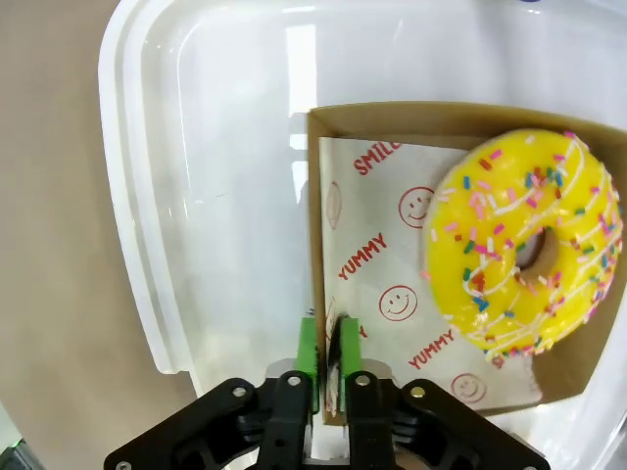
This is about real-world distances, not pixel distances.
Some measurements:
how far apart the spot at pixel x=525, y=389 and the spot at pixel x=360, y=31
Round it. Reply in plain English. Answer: 18 cm
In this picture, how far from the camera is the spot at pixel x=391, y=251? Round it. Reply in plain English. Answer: I'd say 15 cm.
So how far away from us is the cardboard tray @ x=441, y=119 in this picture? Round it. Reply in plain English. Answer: It's 11 cm away.
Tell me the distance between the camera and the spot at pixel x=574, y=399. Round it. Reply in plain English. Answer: Depth: 17 cm.
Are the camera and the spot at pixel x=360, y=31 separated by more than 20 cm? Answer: nope
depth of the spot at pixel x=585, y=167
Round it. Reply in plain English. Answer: About 10 cm from the camera.
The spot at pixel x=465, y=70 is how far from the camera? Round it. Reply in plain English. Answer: Around 12 cm.
